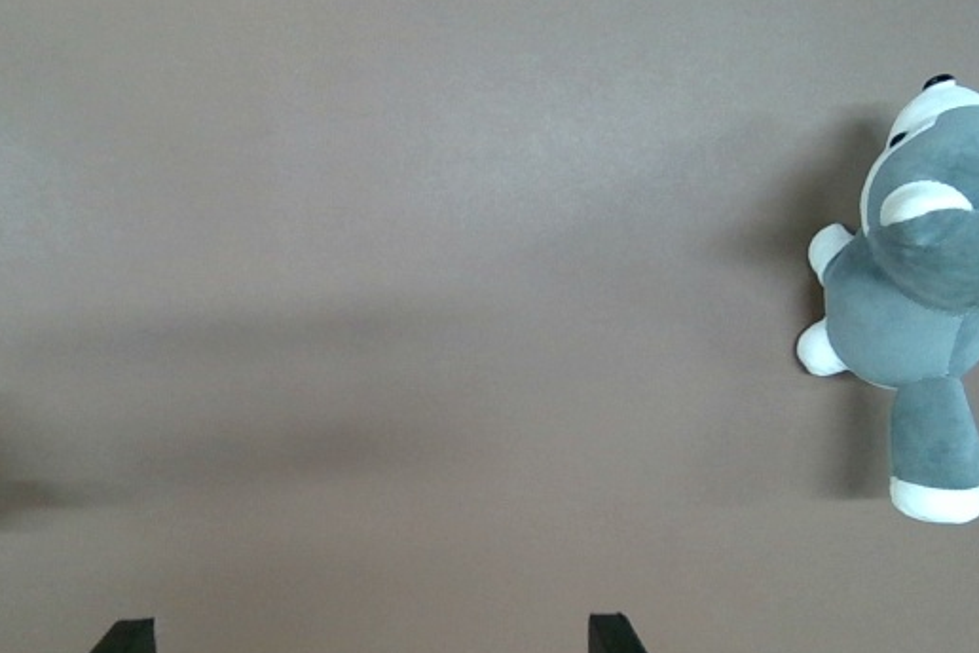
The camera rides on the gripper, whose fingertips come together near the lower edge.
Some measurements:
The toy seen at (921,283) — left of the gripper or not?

No.

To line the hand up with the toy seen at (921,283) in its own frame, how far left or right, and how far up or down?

Right 12.1 inches / up 2.9 inches.

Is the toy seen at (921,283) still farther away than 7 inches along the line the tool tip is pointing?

Yes.

